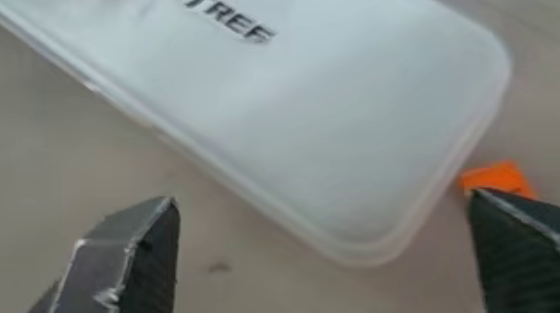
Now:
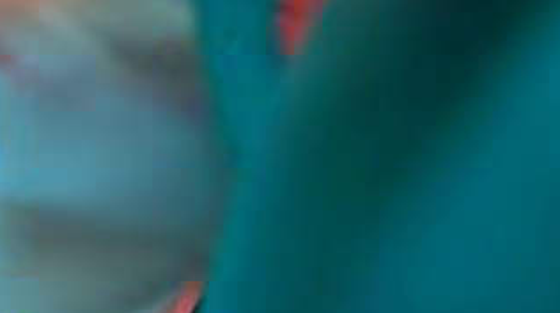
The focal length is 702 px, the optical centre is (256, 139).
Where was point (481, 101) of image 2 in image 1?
out of view
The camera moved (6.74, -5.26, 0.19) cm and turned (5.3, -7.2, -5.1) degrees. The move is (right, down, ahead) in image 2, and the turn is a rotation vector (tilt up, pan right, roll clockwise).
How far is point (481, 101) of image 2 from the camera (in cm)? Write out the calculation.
Match in image 1: out of view, so can't triangulate
Depth ≈ 5.5 cm
